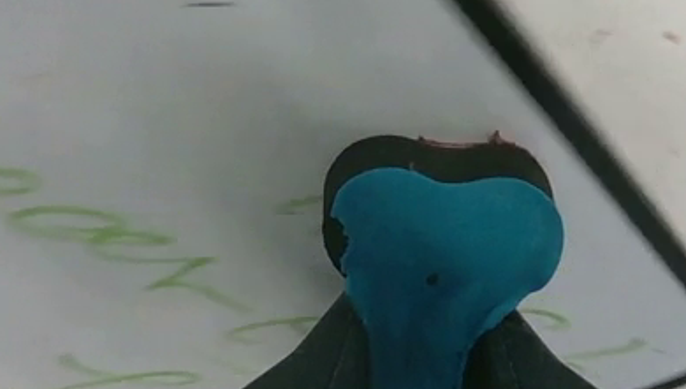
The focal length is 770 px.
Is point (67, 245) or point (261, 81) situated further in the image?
point (67, 245)

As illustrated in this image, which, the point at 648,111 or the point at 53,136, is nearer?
the point at 53,136

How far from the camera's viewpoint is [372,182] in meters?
0.115

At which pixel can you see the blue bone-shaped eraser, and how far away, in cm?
(438, 277), 12.0 cm

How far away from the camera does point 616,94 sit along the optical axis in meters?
0.267

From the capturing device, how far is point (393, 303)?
0.121m

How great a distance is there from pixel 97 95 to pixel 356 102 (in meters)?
0.040

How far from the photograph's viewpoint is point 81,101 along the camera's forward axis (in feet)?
0.411

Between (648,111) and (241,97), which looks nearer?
(241,97)

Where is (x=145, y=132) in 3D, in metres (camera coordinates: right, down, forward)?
(-0.032, -0.010, 0.130)

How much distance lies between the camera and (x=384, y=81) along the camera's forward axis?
0.400 feet

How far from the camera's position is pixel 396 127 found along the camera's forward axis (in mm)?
129

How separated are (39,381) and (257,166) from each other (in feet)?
0.285

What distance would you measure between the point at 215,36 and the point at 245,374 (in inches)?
3.73

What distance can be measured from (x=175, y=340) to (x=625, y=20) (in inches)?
7.35

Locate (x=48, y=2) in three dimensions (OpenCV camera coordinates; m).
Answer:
(-0.040, -0.027, 0.112)

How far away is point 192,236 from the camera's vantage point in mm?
150

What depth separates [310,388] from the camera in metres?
0.096
